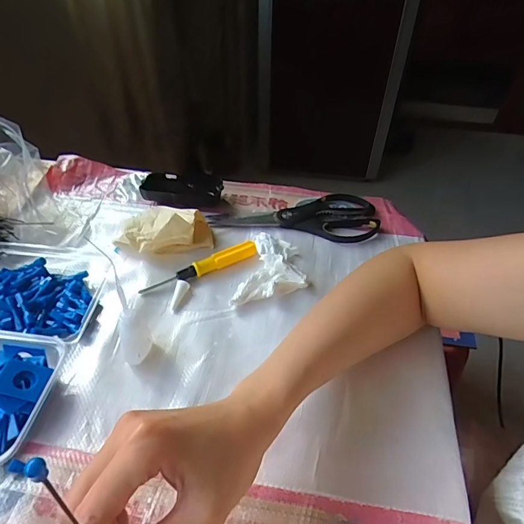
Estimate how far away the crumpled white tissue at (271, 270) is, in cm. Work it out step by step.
Opposite edges: (238, 285), (308, 285)
Actual size across the line of sight ≈ 8.0 cm
Size in the image = 308 - 238 = 70 px
Focal length ≈ 410 px
Depth = focal length · actual size / size in the image = 410 · 8.0 / 70 = 46.9 cm
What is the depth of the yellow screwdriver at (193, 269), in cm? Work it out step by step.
Opposite edges: (138, 292), (256, 246)
Actual size across the line of sight ≈ 14.6 cm
Size in the image = √((256 - 138)² + (292 - 246)²) = 127 px
Depth = focal length · actual size / size in the image = 410 · 14.6 / 127 = 47.1 cm
